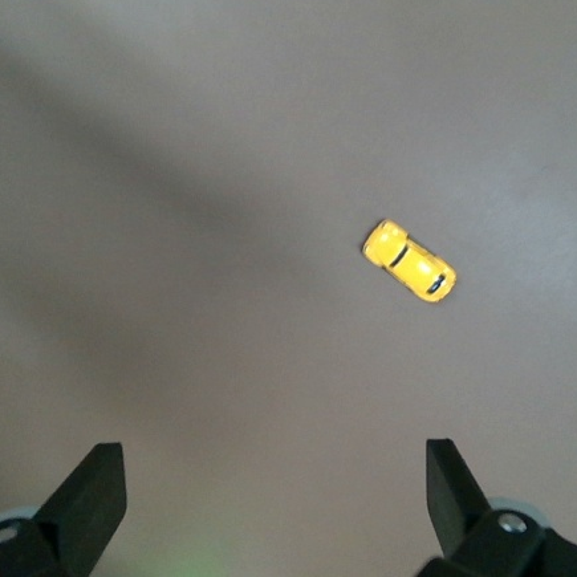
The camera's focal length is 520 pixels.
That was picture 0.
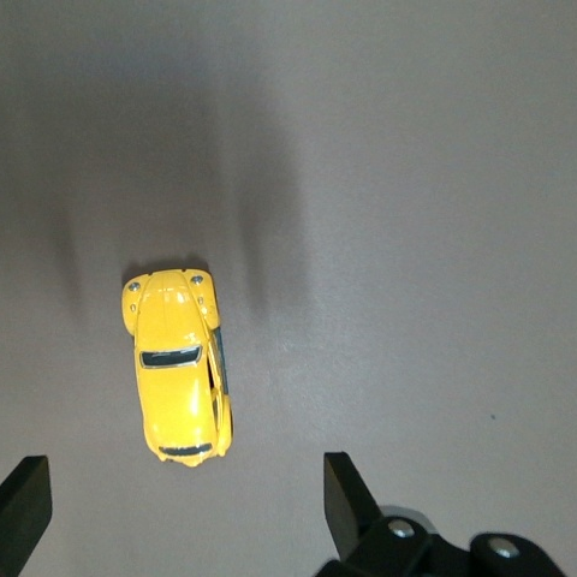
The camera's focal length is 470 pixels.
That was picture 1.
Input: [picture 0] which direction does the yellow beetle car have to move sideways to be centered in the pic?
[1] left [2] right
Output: [1] left
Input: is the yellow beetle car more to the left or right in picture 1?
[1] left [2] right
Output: [1] left
